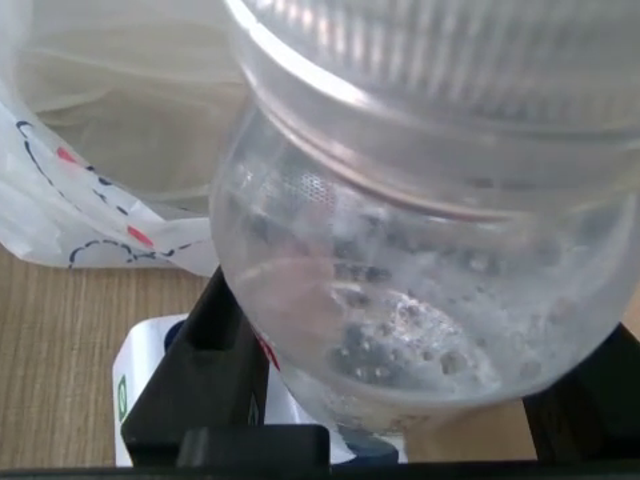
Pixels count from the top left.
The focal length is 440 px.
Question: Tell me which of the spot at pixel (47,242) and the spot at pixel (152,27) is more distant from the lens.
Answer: spot at pixel (152,27)

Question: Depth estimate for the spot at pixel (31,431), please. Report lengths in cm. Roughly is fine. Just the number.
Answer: 19

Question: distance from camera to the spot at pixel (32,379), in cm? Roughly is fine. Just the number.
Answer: 20

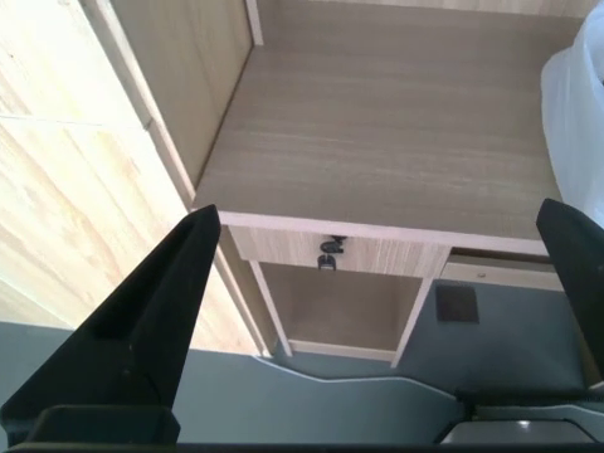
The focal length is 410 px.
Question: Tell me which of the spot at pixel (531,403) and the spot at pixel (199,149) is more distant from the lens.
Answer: spot at pixel (531,403)

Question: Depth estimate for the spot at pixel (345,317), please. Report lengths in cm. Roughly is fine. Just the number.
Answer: 100

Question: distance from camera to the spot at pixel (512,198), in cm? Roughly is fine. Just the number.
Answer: 47

